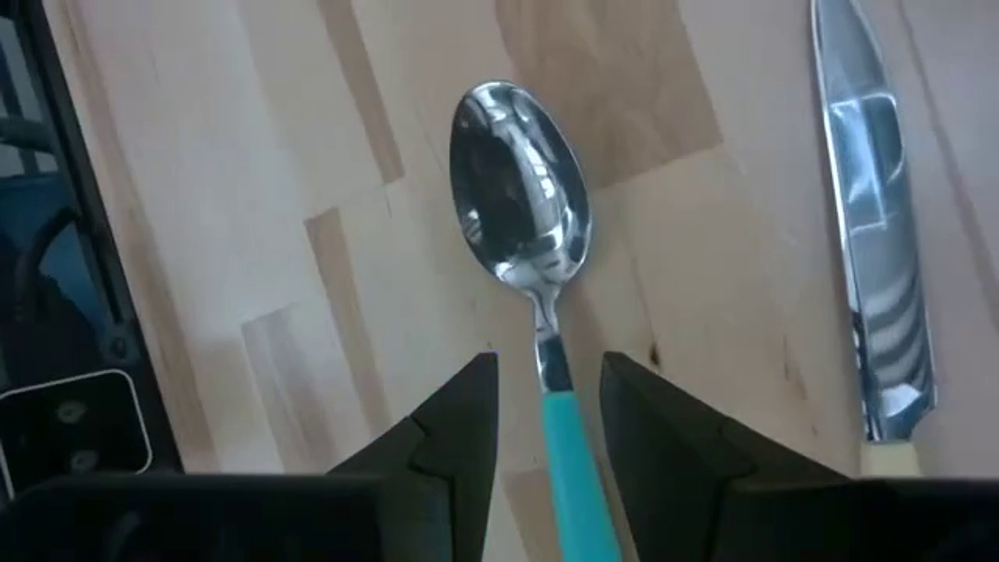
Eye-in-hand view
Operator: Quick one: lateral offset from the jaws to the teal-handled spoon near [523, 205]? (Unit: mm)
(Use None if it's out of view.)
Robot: left: 5
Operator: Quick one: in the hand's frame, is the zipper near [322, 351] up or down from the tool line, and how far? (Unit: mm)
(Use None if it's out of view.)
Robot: None
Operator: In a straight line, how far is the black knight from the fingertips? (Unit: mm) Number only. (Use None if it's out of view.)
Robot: None
